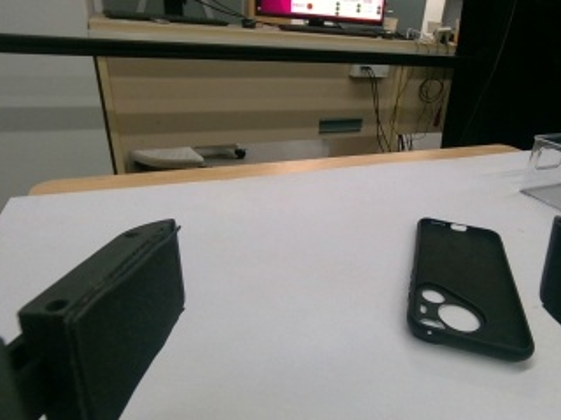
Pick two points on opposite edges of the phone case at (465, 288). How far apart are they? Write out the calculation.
True span ≈ 8.2 cm
Edges: (410, 281), (518, 296)
Span in the image = √((518 − 410)² + (296 − 281)²) = 109 px
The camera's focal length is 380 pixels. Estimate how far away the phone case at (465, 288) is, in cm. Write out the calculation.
Distance from the camera = focal length × true span ÷ span in the image = 380 × 8.2 ÷ 109 = 28.6 cm
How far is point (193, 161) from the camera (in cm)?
191.4
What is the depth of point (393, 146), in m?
1.835
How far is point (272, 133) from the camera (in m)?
1.573
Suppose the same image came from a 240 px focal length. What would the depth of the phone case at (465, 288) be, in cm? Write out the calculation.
Distance from the camera = focal length × true span ÷ span in the image = 240 × 8.2 ÷ 109 = 18.1 cm
